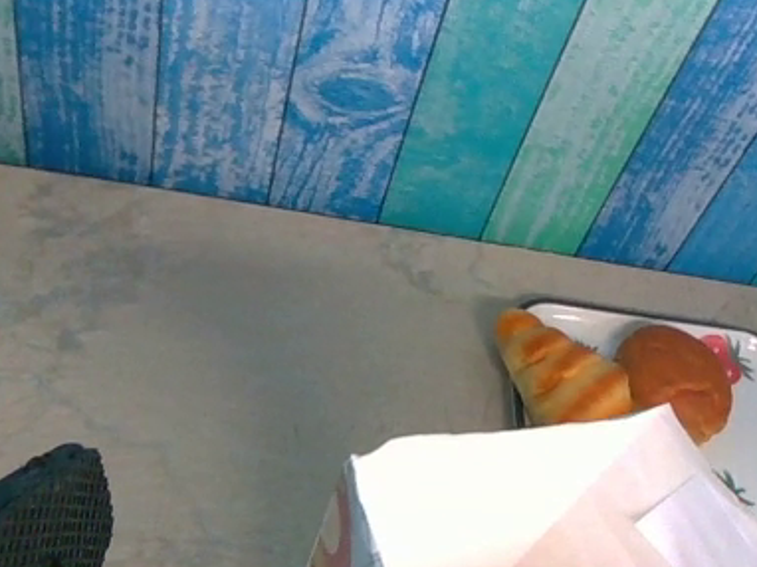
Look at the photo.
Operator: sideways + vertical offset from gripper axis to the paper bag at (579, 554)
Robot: Right 5.1 cm; down 19.8 cm
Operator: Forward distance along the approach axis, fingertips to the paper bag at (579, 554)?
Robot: About 15.1 cm
